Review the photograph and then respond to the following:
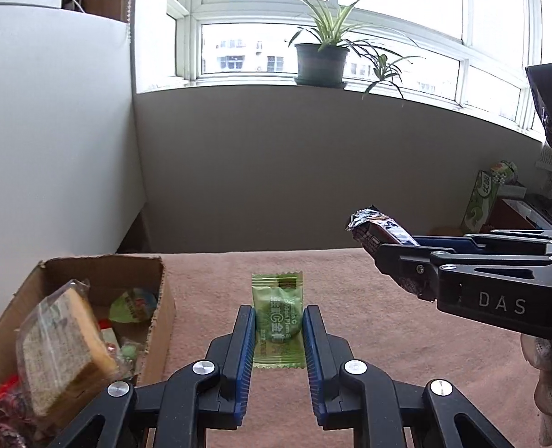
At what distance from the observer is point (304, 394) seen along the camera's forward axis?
0.20 m

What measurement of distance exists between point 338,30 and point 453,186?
640 millimetres

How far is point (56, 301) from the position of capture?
0.607 ft

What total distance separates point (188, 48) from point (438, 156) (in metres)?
1.21

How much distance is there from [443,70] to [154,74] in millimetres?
1600

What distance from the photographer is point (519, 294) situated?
65 millimetres

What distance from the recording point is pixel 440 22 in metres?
1.17

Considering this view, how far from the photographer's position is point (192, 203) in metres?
0.80

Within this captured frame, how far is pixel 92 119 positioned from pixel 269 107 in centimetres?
42.8

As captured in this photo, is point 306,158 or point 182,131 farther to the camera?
point 306,158

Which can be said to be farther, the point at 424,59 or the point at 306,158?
the point at 424,59

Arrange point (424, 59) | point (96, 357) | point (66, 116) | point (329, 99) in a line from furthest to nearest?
point (424, 59), point (329, 99), point (66, 116), point (96, 357)

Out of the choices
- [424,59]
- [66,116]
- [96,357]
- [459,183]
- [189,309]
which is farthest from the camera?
[424,59]

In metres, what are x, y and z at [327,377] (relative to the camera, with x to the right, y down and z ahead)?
(0.015, 0.045, 0.073)

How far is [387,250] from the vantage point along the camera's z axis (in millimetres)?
158

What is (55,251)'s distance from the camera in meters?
0.34

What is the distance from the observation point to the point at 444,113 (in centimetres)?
71.5

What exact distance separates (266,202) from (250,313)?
710 mm

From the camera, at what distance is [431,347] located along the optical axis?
0.24 meters

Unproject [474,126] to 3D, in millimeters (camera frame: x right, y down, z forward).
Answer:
(661, -340, 739)

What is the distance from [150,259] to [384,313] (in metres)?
0.25

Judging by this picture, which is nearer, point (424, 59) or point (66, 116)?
point (66, 116)

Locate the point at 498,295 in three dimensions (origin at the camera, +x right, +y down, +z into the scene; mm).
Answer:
(76, 23, 72)
